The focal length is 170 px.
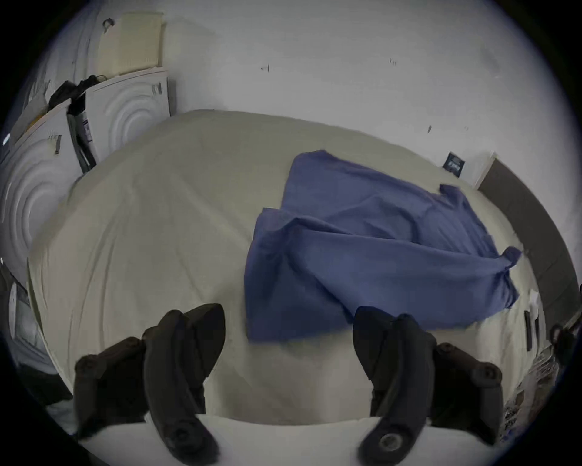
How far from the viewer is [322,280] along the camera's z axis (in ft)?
0.539

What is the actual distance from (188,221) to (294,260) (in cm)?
15.0

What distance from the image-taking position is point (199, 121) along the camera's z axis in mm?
560

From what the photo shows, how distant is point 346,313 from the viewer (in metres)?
0.150

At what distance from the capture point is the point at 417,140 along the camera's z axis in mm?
736

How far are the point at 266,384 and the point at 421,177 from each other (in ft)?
2.178

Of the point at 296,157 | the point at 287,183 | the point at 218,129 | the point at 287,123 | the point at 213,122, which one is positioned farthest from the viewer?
the point at 287,123

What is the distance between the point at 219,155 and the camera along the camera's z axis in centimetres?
33.7

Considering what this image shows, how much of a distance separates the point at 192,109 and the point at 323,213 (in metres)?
1.187

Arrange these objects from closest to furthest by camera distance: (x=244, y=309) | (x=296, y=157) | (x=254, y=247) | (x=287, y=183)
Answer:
1. (x=244, y=309)
2. (x=254, y=247)
3. (x=287, y=183)
4. (x=296, y=157)

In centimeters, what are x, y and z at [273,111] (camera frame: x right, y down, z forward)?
(-9.7, -67.9, 79.5)

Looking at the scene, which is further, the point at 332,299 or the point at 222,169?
the point at 222,169

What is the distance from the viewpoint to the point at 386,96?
61.5cm

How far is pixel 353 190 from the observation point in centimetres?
28.8

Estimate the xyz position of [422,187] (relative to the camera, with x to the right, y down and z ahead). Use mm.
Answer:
(386, -135, 399)

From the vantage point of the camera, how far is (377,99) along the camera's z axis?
644mm

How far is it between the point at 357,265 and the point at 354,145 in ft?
1.704

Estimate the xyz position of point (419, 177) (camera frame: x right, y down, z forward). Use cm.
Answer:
(43.5, -19.3, 45.9)

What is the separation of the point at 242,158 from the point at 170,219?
0.202m

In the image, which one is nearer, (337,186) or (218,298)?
(218,298)

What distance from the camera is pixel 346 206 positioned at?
0.257m

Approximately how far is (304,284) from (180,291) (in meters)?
0.127

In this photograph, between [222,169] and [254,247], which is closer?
[254,247]
